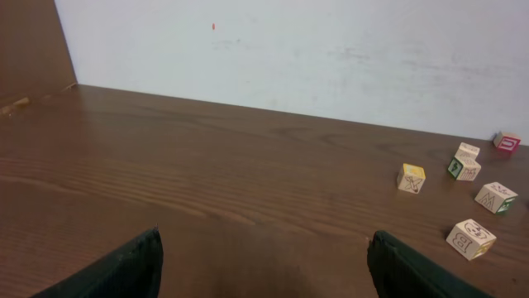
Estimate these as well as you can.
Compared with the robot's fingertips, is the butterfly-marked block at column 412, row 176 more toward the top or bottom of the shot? The butterfly-marked block at column 412, row 176 is nearer the top of the shot than the robot's fingertips.
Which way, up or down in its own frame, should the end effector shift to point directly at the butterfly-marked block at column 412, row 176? For pointing at the butterfly-marked block at column 412, row 176, the required vertical shift in gripper coordinates is down.
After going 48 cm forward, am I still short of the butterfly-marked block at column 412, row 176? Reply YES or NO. NO
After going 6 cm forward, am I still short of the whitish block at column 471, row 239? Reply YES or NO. YES
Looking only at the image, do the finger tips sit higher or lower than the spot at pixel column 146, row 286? The finger tips are higher in the image.
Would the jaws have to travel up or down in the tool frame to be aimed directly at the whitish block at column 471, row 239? To aim directly at the whitish block at column 471, row 239, the end effector must shift, in its own frame, down.
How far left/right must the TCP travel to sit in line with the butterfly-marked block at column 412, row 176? 21.2 cm right.
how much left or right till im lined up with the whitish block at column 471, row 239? Roughly 22.7 cm right for the whitish block at column 471, row 239.
